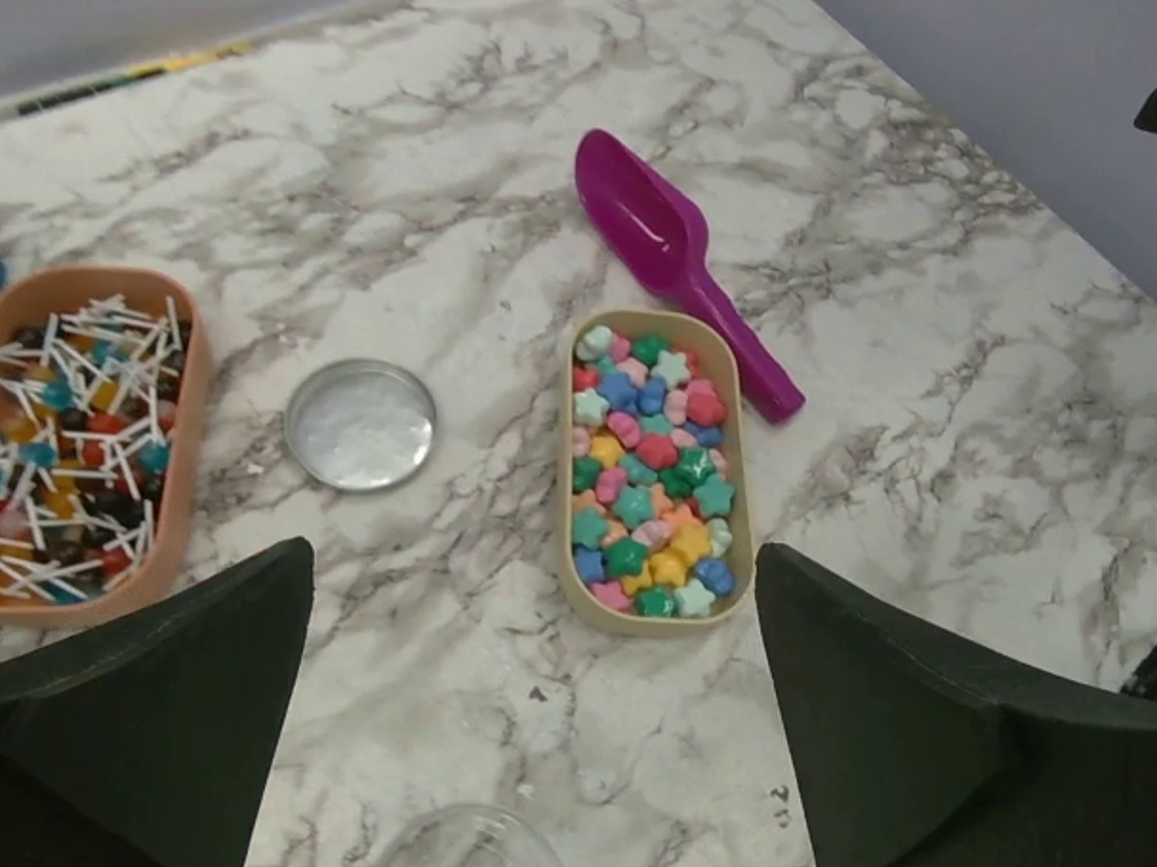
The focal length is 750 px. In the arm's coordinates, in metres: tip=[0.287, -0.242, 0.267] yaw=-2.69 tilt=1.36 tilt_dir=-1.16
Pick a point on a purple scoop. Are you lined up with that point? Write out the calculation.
Purple scoop: pixel (656, 229)
Spot straight below the gripper: (462, 738)
Gap right in the picture ≈ 0.103 m
Gap up in the picture ≈ 0.311 m
Picture right, in the arm's axes = (cos(yaw), sin(yaw)) = (cos(-2.69), sin(-2.69)) = (-0.900, -0.436)
Picture up, in the arm's axes = (-sin(yaw), cos(yaw)) = (0.436, -0.900)
Move = gap right × picture right + gap up × picture up = 0.103 × (-0.900, -0.436) + 0.311 × (0.436, -0.900) = (0.043, -0.325) m
Target = tip + move = (0.287, -0.242) + (0.043, -0.325) = (0.330, -0.567) m
Distance to move = √(0.043² + (-0.325)²) = 0.328 m
Lined up (within 0.02 m)? 0.328 ≥ 0.02, so no
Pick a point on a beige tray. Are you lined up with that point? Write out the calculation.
Beige tray: pixel (689, 334)
Spot straight below the gripper: (462, 738)
Gap right in the picture ≈ 0.122 m
Gap up in the picture ≈ 0.234 m
Picture right, in the arm's axes = (cos(yaw), sin(yaw)) = (cos(-2.69), sin(-2.69)) = (-0.900, -0.436)
Picture up, in the arm's axes = (-sin(yaw), cos(yaw)) = (0.436, -0.900)
Move = gap right × picture right + gap up × picture up = 0.122 × (-0.900, -0.436) + 0.234 × (0.436, -0.900) = (-0.008, -0.264) m
Target = tip + move = (0.287, -0.242) + (-0.008, -0.264) = (0.279, -0.506) m
Distance to move = √((-0.008)² + (-0.264)²) = 0.264 m
Lined up (within 0.02 m)? 0.264 ≥ 0.02, so no
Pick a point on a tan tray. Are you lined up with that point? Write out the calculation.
Tan tray: pixel (58, 290)
Spot straight below the gripper: (462, 738)
Gap right in the picture ≈ -0.233 m
Gap up in the picture ≈ 0.216 m
Picture right, in the arm's axes = (cos(yaw), sin(yaw)) = (cos(-2.69), sin(-2.69)) = (-0.900, -0.436)
Picture up, in the arm's axes = (-sin(yaw), cos(yaw)) = (0.436, -0.900)
Move = gap right × picture right + gap up × picture up = -0.233 × (-0.900, -0.436) + 0.216 × (0.436, -0.900) = (0.304, -0.093) m
Target = tip + move = (0.287, -0.242) + (0.304, -0.093) = (0.591, -0.335) m
Distance to move = √(0.304² + (-0.093)²) = 0.318 m
Lined up (within 0.02 m)? 0.318 ≥ 0.02, so no
